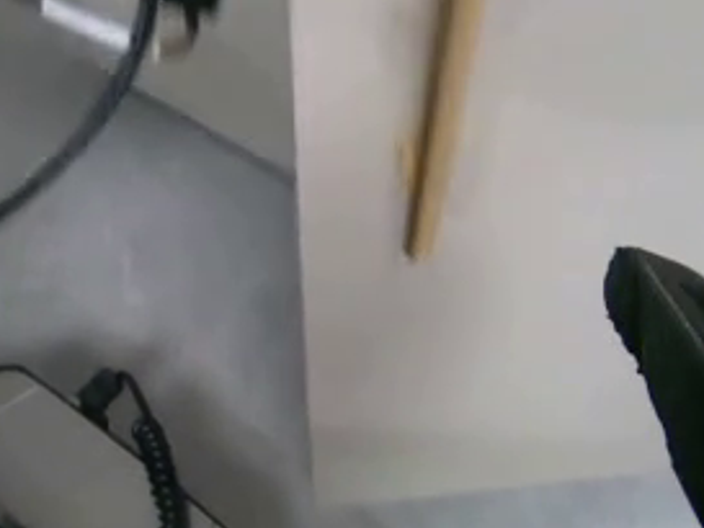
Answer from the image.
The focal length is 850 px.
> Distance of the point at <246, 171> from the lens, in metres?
1.00 metres.
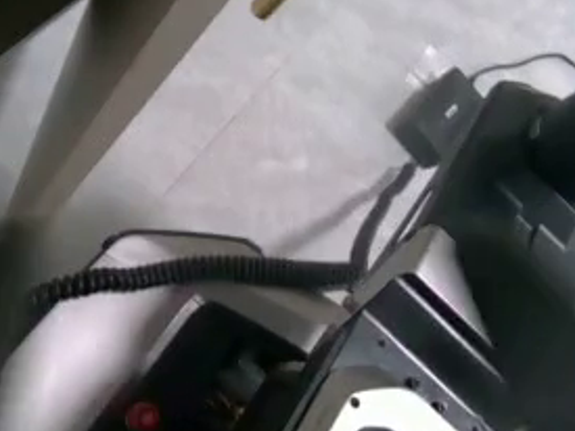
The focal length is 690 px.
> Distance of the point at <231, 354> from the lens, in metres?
0.62 metres.
